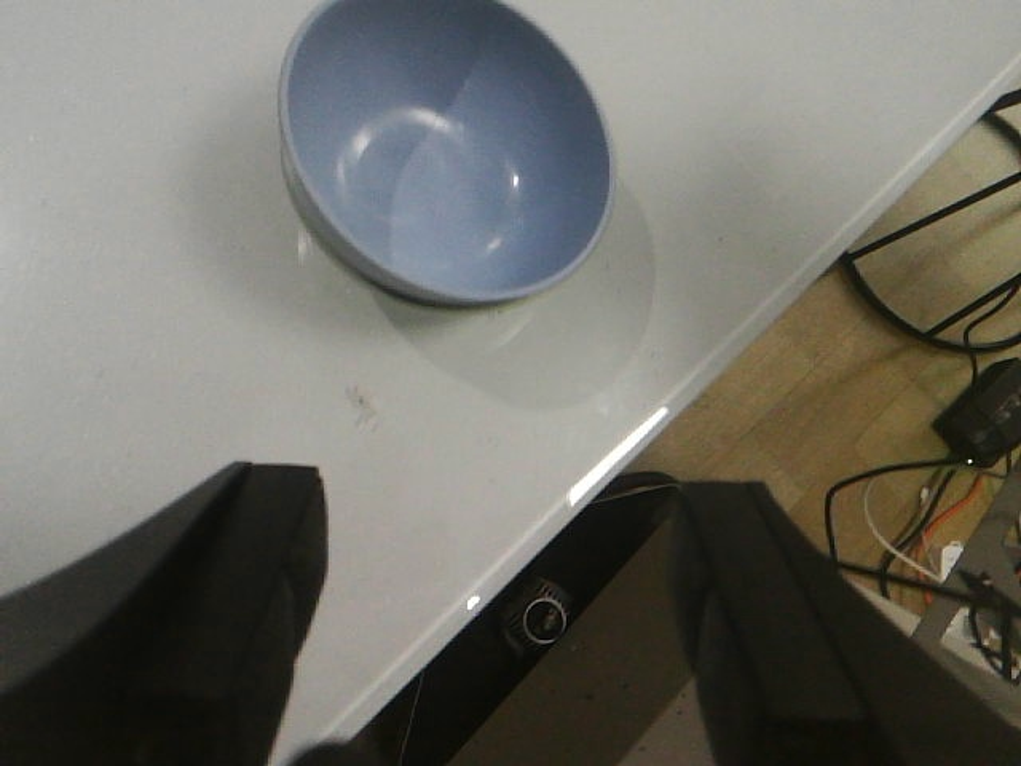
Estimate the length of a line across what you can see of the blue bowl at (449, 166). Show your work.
True size ≈ 13.2 cm
Edges: (283, 152), (610, 152)
Size in the image = 610 − 283 = 327 px
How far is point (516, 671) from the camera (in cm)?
92.6
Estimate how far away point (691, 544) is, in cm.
9.8
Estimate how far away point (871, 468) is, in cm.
128.3
